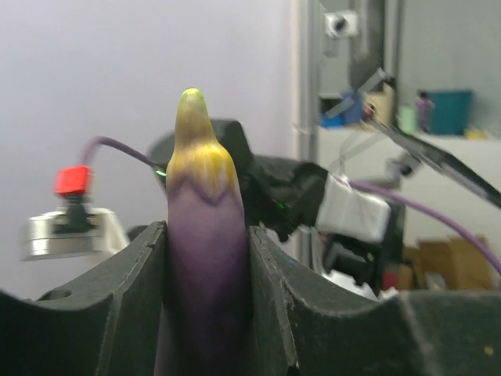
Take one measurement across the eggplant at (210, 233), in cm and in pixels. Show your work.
Real size ~ 3.0 cm
Opposite edges: (168, 231), (247, 236)
Apparent size = sqrt((247 - 168)**2 + (236 - 231)**2) = 79 px
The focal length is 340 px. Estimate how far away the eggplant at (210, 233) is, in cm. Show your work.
Distance = focal length * real size / apparent size = 340 * 3.0 / 79 = 12.9 cm
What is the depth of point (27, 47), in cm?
44.7
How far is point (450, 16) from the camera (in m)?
2.493
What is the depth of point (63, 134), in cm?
49.1
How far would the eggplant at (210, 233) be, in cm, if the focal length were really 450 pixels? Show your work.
Distance = focal length * real size / apparent size = 450 * 3.0 / 79 = 17.1 cm
